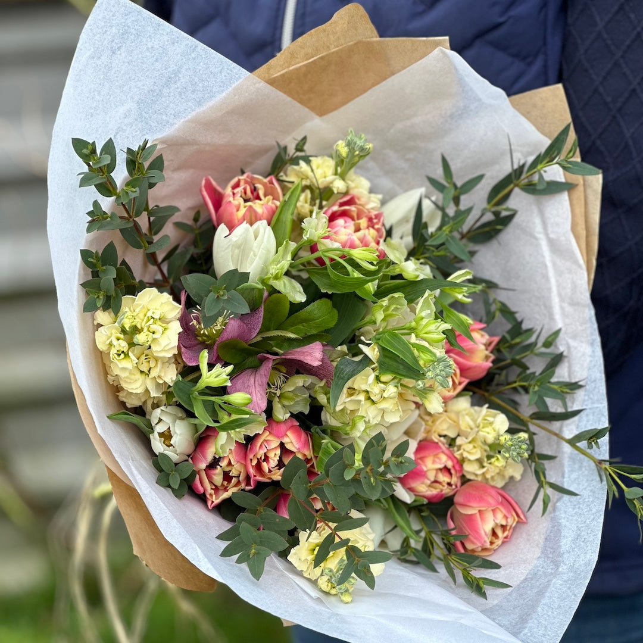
The green foliage sprig at <304, 514> and pixel <579, 271>: which of them is farther from the lens? Tell me briefly. Answer: My answer is pixel <579, 271>.
What's the range from the camera to the fresh hand tied bouquet at <327, 358>? Give it in mm. Tell me briefly. Answer: It's 645 mm away.
depth of the cream stock flower at <140, 347>
Give it in mm. Tell me briefly. Answer: It's roughly 640 mm from the lens.
Calculate the distance from the cream stock flower at <140, 347> to the pink tulip at <242, 200>. Give it in mm. Tell me briefly. Answer: Roughly 130 mm.
Would you say the pink tulip at <242, 200> lies more than 2000 mm from where the camera is? Answer: no
Pixel <328, 194> is how far from the camera? Give it in mm. Tell me briefly. Answer: That's 722 mm.
Let me check the distance from the green foliage sprig at <304, 514> to the fresh hand tied bouquet at <327, 358>. Give it in mm. Tell me briefly. Answer: Around 106 mm, point to point.
